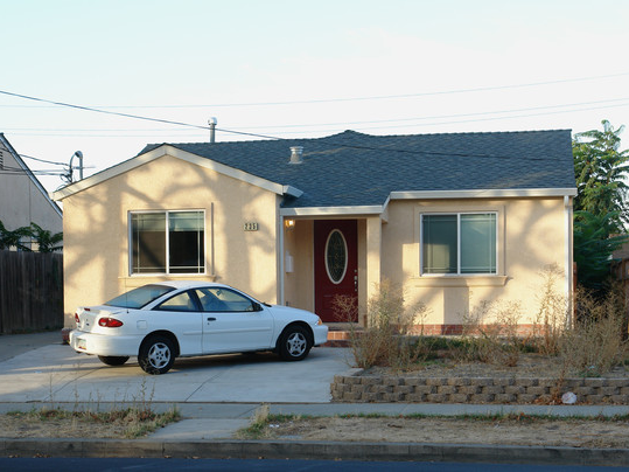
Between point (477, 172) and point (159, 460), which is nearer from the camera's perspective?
point (159, 460)

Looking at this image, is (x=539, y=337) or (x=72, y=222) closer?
(x=539, y=337)

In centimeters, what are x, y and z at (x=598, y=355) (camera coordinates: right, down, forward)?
(397, 168, 1176)

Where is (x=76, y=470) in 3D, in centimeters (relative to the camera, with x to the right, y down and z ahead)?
(-225, 221, 797)

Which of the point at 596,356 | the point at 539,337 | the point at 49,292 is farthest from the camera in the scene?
the point at 49,292

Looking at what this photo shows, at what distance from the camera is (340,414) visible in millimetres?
10076

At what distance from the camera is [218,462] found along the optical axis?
8.33m

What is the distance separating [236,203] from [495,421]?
8.87 m

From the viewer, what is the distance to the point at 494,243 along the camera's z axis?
17539 mm

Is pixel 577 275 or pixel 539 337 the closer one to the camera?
pixel 539 337

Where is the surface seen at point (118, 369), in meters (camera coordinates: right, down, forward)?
(-3.26, 2.22, 14.02)

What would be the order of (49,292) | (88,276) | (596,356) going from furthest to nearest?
(49,292) > (88,276) > (596,356)

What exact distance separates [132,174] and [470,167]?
7.46 meters

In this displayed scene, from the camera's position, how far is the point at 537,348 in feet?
45.2

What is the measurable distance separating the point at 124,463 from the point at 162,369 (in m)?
4.98

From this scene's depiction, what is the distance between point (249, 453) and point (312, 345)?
6.18 m

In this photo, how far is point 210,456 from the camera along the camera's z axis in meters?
8.57

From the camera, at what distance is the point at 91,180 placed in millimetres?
17545

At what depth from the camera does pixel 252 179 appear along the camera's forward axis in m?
16.9

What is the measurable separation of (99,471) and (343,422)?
9.45ft

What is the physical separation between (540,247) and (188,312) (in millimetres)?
7735

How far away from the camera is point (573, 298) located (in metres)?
15.9

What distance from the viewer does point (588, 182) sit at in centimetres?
3877
